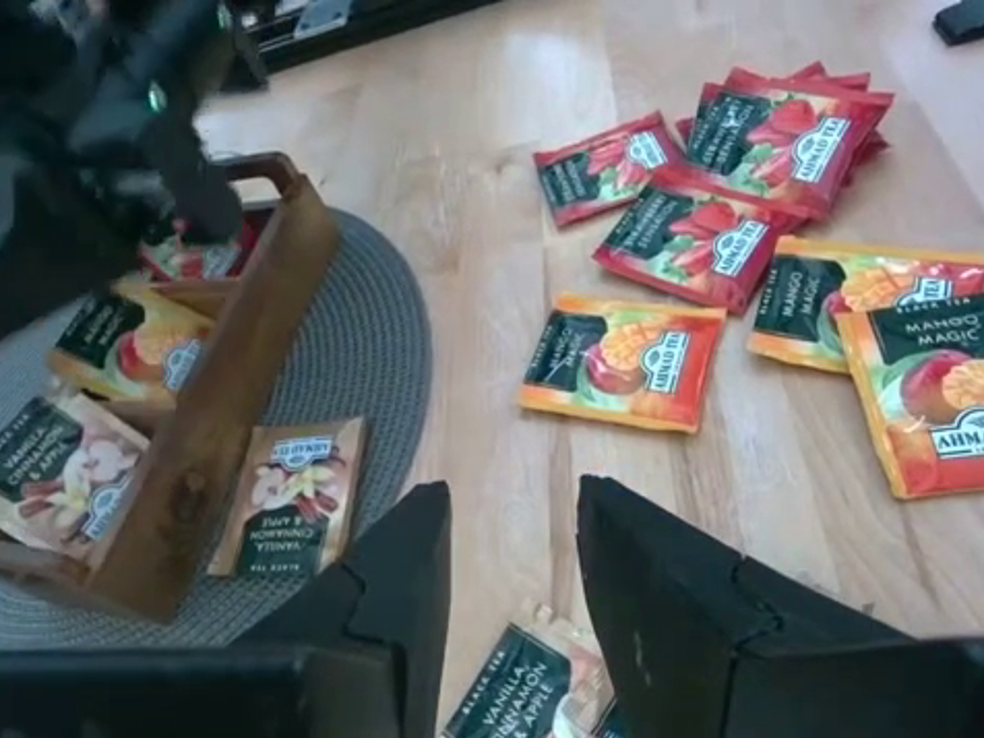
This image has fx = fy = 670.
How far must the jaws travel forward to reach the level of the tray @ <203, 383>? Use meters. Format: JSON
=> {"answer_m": 0.196}
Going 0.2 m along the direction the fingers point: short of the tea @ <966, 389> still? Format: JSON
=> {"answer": false}
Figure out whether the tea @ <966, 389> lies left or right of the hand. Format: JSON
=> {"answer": "right"}
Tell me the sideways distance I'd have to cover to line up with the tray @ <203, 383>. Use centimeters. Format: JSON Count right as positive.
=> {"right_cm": -12.4}
